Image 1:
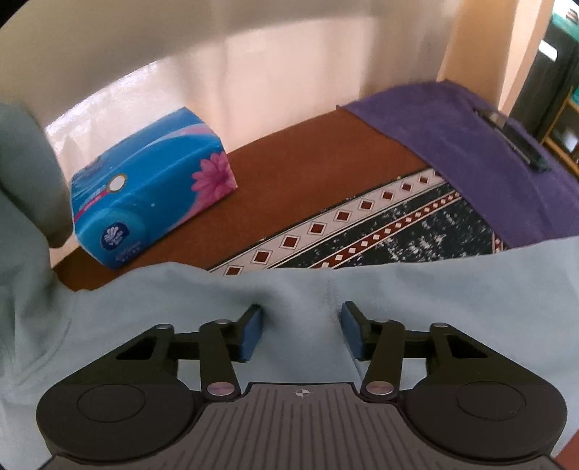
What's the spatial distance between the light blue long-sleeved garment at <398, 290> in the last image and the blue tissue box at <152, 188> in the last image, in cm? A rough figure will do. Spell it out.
seventeen centimetres
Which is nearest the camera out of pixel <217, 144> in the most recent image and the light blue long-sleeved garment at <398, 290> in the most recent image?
the light blue long-sleeved garment at <398, 290> in the most recent image
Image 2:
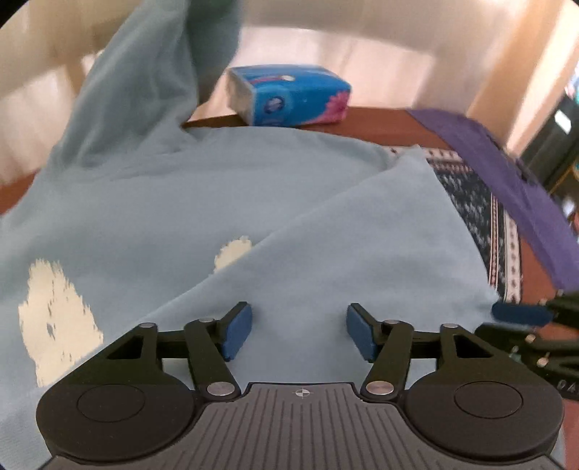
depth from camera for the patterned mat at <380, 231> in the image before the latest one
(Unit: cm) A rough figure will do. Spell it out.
twenty centimetres
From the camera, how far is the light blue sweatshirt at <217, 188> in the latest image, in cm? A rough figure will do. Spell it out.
twenty centimetres
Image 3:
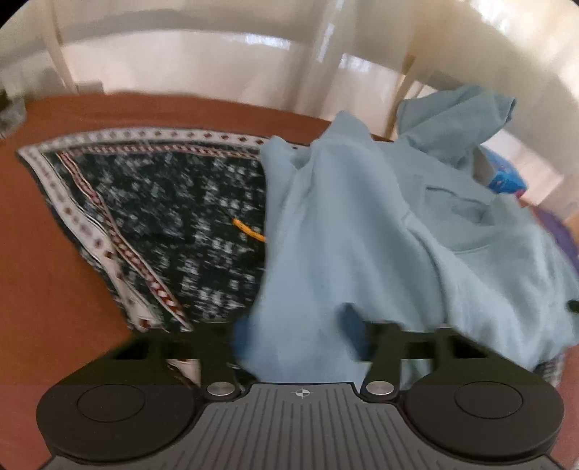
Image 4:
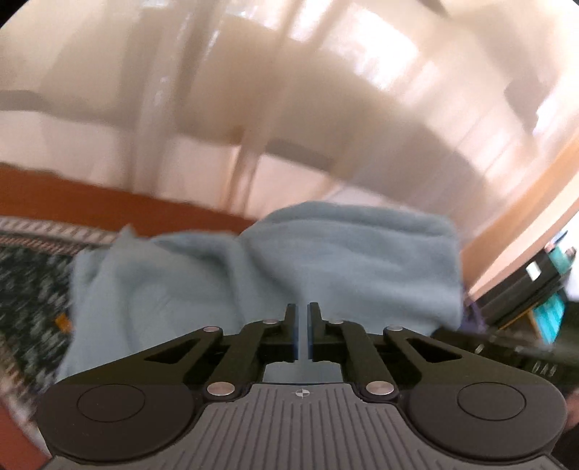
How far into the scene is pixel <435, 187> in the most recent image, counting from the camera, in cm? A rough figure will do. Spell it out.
fifty-eight centimetres
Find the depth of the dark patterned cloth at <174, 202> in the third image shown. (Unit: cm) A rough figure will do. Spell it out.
twenty-three centimetres
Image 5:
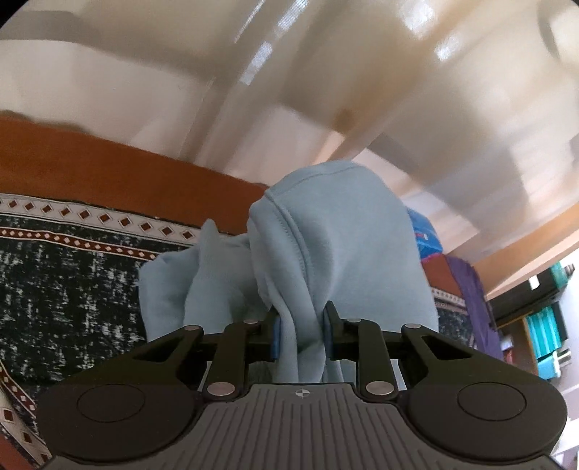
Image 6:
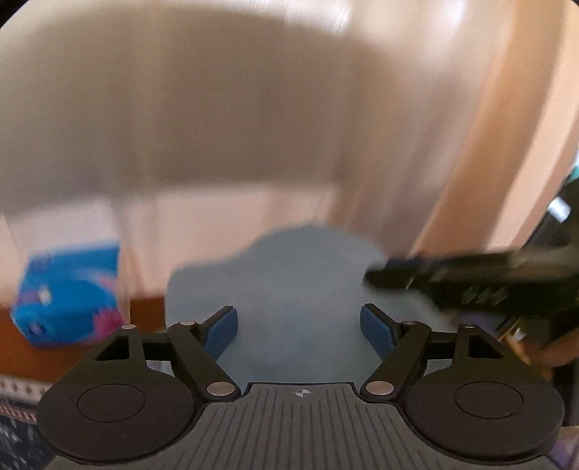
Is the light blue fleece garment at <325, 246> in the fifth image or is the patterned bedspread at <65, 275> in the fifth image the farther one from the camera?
the patterned bedspread
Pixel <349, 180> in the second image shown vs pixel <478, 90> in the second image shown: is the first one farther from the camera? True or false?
false
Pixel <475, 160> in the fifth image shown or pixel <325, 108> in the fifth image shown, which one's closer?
pixel <325, 108> in the fifth image shown
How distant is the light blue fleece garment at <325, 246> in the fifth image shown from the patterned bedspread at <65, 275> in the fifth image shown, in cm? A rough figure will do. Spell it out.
twenty-four centimetres
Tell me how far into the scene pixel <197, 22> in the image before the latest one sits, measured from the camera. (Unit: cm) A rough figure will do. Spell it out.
twenty-one centimetres
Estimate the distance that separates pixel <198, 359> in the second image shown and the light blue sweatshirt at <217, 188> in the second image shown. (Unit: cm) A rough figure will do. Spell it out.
sixteen centimetres
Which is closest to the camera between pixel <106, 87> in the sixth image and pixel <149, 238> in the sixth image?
pixel <106, 87> in the sixth image
